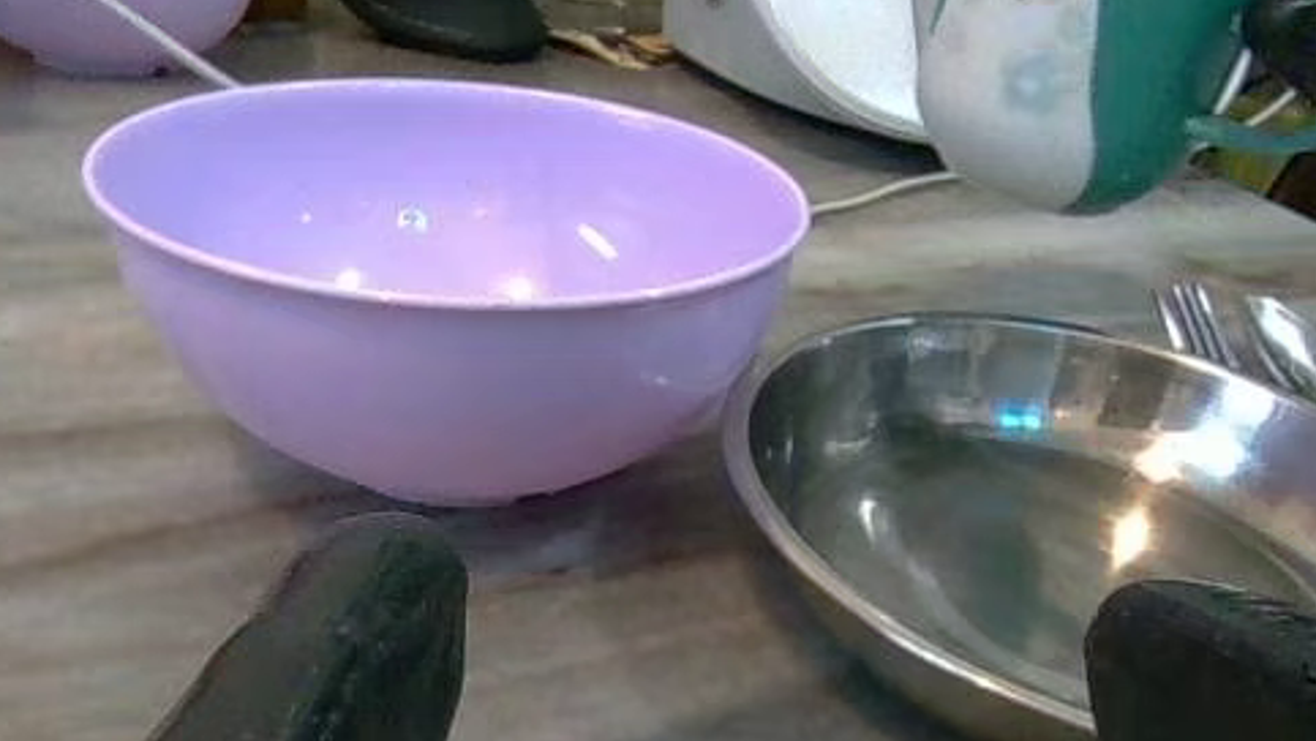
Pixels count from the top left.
gripper opening for the purple bowl near (557,268): 4.6 in
the purple bowl near (557,268) depth estimate: 11.0 in
